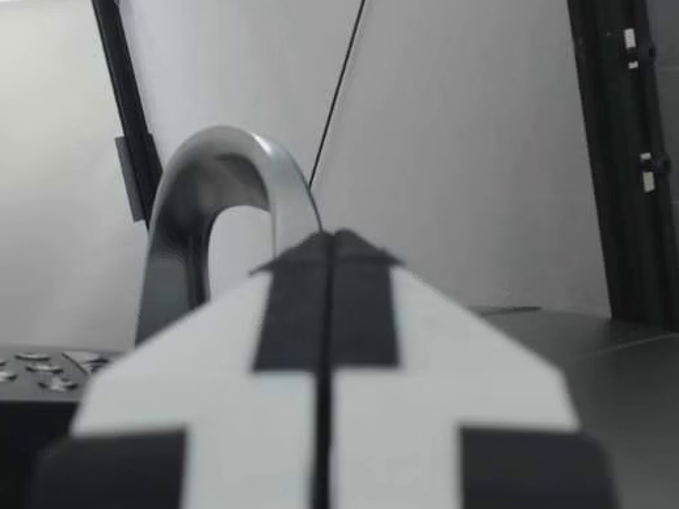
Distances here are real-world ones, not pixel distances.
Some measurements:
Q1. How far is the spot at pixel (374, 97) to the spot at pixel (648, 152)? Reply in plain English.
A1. Straight line: 18.2 centimeters.

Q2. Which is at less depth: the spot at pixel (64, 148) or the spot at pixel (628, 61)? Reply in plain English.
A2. Should be the spot at pixel (628, 61).

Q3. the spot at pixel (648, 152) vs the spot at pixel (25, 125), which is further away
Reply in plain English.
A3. Farther: the spot at pixel (25, 125)

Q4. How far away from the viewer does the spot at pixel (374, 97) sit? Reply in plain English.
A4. The spot at pixel (374, 97) sits about 44.6 centimeters away.

